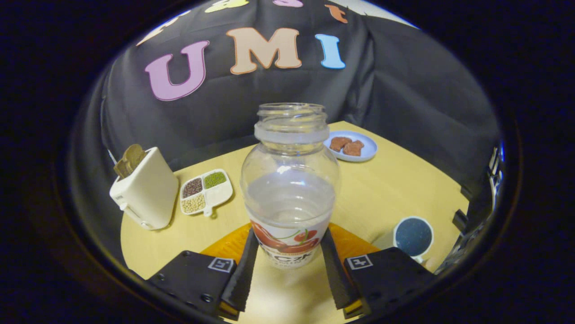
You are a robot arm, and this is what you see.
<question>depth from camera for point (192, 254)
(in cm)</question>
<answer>About 6.4 cm.</answer>
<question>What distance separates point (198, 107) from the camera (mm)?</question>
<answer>Point (198, 107) sits about 458 mm away.</answer>
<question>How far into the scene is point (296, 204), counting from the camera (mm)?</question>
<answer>It's 78 mm away.</answer>
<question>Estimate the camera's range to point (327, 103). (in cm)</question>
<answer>Somewhere near 71.0 cm.</answer>
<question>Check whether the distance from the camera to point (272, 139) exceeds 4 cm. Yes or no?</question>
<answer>yes</answer>
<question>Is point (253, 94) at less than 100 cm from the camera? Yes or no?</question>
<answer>yes</answer>
